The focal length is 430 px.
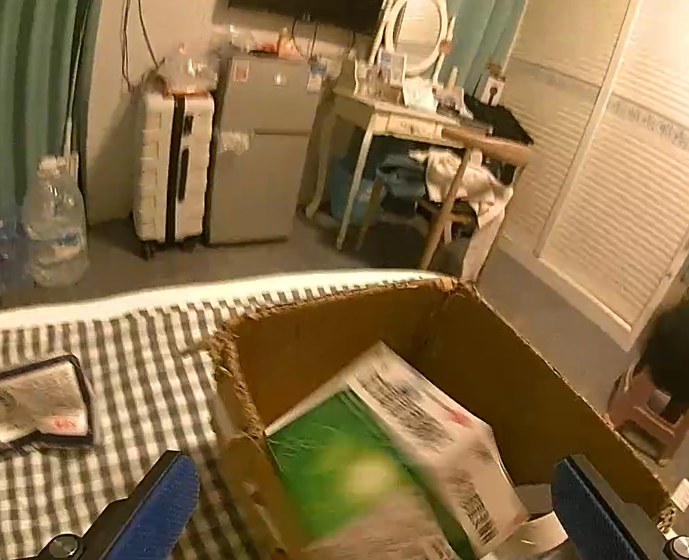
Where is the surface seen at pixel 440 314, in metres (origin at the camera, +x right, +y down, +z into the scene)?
(0.087, 0.031, 0.383)

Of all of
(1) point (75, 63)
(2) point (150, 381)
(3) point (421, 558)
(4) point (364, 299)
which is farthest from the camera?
(1) point (75, 63)

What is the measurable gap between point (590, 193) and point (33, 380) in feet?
7.572

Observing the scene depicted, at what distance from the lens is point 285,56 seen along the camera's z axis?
61.55 inches

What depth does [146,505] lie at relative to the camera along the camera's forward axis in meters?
0.078

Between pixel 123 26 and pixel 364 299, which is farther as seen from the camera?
pixel 123 26

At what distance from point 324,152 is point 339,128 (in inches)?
5.62

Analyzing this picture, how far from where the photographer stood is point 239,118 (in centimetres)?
149.3

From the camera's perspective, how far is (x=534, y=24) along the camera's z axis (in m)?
2.018

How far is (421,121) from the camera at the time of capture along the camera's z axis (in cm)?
177.7

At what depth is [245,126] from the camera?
151.9 centimetres

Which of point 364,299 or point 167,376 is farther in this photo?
point 167,376

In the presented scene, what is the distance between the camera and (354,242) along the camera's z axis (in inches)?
80.19

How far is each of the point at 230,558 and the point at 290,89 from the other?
1593mm

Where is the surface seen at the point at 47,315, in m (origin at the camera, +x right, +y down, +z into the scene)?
(-0.338, 0.029, 0.404)

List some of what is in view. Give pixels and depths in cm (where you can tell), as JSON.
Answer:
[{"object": "checked cloth", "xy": [41, 507], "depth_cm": 24.3}, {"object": "open cardboard box", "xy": [335, 309], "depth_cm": 31.5}, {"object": "green medicine box", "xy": [363, 484]}, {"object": "flat dark-edged packet", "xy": [31, 407], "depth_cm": 27.4}]

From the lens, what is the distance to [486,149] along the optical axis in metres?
1.418

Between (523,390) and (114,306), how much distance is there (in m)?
0.435
